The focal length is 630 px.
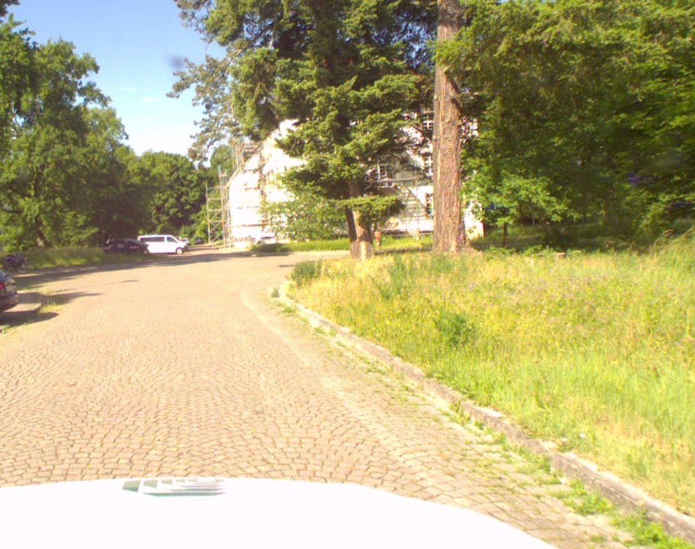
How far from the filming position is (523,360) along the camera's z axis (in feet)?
21.5

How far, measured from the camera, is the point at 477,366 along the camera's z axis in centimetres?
675

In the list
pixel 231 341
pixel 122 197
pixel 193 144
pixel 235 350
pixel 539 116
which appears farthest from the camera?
pixel 122 197

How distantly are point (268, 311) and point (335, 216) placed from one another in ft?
117

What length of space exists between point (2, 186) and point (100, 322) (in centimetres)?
5229

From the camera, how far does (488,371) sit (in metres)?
6.69

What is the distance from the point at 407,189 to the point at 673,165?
2877cm

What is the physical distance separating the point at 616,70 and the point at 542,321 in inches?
576

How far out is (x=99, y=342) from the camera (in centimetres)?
919

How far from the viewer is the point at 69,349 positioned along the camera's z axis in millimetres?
8707

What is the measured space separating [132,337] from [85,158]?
5601 cm

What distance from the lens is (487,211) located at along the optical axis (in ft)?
69.3

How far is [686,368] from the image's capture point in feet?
19.2

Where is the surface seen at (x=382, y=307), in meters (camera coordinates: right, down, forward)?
(0.44, 0.53, 10.88)

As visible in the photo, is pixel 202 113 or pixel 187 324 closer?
pixel 187 324

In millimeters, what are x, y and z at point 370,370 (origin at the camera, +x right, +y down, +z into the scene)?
(180, 1086, 7736)

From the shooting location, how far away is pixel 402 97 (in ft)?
70.4

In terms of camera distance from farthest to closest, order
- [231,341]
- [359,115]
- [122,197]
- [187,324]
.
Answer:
[122,197] → [359,115] → [187,324] → [231,341]

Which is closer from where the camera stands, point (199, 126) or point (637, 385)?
point (637, 385)

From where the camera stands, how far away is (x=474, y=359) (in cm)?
692

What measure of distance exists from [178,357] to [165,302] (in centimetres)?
776

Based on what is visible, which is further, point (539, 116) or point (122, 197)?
point (122, 197)

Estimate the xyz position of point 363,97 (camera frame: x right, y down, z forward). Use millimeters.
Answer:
(310, -5269, 19677)
